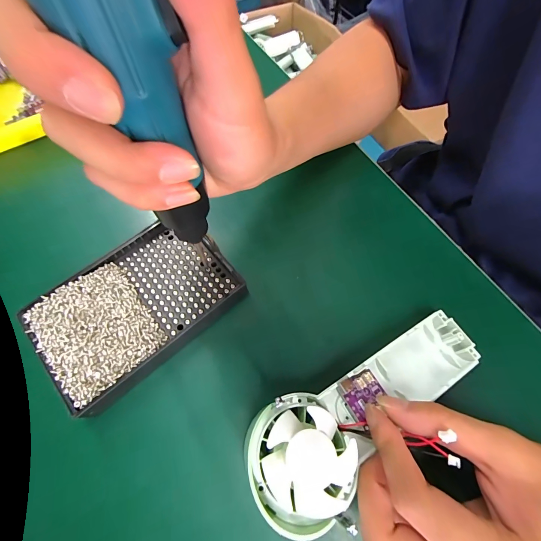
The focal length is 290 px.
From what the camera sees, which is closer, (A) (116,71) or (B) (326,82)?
(A) (116,71)

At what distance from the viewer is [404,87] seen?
28.7 cm

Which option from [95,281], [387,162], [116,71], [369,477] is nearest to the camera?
[116,71]

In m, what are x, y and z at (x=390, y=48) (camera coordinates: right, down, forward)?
(0.106, -0.195, 0.257)

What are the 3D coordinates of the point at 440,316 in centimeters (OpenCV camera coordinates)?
(12.8, 3.5, 22.0)

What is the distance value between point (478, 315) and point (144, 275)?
0.259 metres

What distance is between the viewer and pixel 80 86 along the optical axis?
3.34 inches

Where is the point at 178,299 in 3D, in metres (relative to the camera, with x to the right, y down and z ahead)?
(-0.069, 0.021, 0.220)

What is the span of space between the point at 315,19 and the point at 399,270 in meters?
1.012

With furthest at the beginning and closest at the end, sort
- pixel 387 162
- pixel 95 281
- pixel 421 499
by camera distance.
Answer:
pixel 387 162, pixel 95 281, pixel 421 499

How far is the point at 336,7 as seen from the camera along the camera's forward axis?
3.604 feet

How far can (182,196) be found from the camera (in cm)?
13.2

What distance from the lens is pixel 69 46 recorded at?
8.2cm

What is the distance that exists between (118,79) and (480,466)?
23.0cm

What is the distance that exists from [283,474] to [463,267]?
8.23 inches

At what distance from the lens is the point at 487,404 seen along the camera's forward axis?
0.202 metres

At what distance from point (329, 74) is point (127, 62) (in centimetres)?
18.9

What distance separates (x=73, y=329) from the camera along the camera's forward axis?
0.654ft

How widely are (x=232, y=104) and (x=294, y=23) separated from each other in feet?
3.485

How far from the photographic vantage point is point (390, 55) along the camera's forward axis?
0.845 feet

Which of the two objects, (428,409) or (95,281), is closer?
(428,409)

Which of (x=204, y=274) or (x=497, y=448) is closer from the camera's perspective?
(x=497, y=448)

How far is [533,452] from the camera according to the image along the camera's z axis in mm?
145
